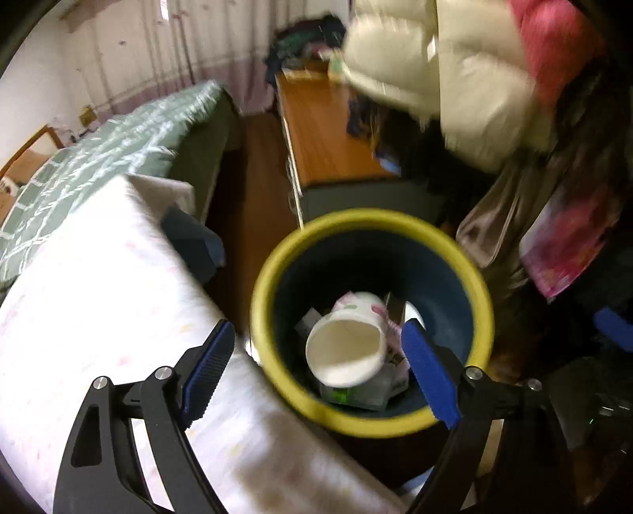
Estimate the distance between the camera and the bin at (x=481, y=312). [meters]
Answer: Around 0.201m
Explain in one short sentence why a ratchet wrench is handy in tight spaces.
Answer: It can keep turning a fastener with short back-and-forth swings, without being lifted off and repositioned.
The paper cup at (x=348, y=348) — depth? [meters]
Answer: Around 0.195m
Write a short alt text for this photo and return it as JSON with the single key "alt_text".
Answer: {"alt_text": "A gripper reaches over a round, yellow-rimmed bin holding a paper cup and other rubbish, in a bedroom with two beds."}
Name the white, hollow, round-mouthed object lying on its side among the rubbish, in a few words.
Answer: A paper cup
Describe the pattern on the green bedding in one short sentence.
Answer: The green bedding has a pattern of pale, whitish lines.
